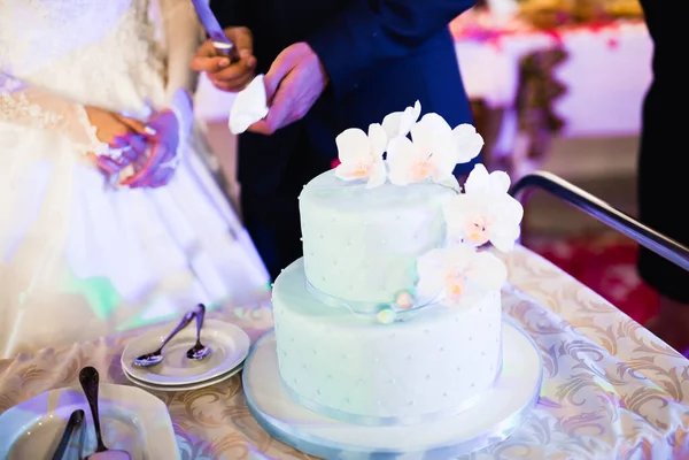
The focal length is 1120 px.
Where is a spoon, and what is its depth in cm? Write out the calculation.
Pixel: (160, 351)
Edges: (141, 366), (194, 312)
Size in the image = √((194 - 141)² + (366 - 312)²) = 76 px
True size ≈ 9.2 cm
Distance from the camera = focal length × true size / size in the image = 1120 × 9.2 / 76 = 135.6 cm
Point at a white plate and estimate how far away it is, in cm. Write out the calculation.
Pixel: (177, 350)
Edges: (122, 365), (249, 344)
Size in the image = √((249 - 122)² + (365 - 344)²) = 129 px
True size ≈ 15.9 cm
Distance from the camera = focal length × true size / size in the image = 1120 × 15.9 / 129 = 138.0 cm
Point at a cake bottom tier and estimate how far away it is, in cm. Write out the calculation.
Pixel: (384, 355)
Edges: (278, 346), (498, 369)
Size in the image = √((498 - 278)² + (369 - 346)²) = 221 px
True size ≈ 24.1 cm
Distance from the camera = focal length × true size / size in the image = 1120 × 24.1 / 221 = 122.1 cm
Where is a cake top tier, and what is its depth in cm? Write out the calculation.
Pixel: (372, 197)
Edges: (300, 196), (455, 194)
Size in the image = √((455 - 300)² + (196 - 194)²) = 155 px
True size ≈ 17.0 cm
Distance from the camera = focal length × true size / size in the image = 1120 × 17.0 / 155 = 122.8 cm
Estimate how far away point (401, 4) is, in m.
1.584
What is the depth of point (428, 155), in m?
1.219
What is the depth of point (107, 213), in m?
1.579
